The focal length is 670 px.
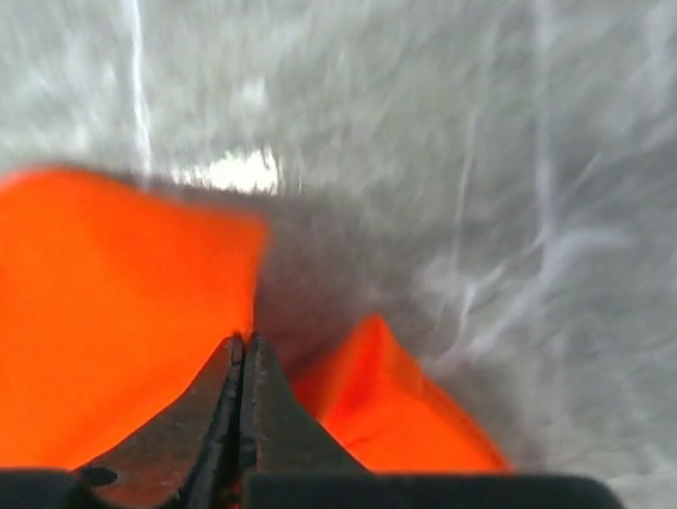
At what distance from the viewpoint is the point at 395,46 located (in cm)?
18.5

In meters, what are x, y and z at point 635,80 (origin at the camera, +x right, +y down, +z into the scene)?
(0.076, -0.044, 0.180)

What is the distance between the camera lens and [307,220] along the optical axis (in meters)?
0.198

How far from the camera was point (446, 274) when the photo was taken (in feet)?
0.644

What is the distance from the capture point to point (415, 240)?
19.5cm

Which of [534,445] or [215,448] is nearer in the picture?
[215,448]

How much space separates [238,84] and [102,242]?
0.204 ft

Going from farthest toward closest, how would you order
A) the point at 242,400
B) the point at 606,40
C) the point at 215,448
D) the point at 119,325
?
the point at 119,325 > the point at 606,40 > the point at 242,400 > the point at 215,448

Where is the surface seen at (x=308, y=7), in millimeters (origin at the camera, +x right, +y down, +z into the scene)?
(-9, -68, 186)

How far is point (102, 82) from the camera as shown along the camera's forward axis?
0.645 feet

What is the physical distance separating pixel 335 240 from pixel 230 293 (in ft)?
0.113

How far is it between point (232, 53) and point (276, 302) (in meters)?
0.074

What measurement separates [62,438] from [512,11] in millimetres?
188

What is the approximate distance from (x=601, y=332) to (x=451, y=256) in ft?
0.153

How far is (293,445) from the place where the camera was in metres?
0.086

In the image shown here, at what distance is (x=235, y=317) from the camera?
0.190 m

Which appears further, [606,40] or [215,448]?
[606,40]

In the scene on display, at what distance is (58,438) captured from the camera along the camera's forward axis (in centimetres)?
21.4

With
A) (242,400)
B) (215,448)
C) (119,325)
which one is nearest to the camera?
(215,448)

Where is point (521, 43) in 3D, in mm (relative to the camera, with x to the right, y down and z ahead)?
(47, -55, 181)

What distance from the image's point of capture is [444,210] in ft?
0.632

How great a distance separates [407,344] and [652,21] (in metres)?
0.106

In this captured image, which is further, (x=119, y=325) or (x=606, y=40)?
(x=119, y=325)
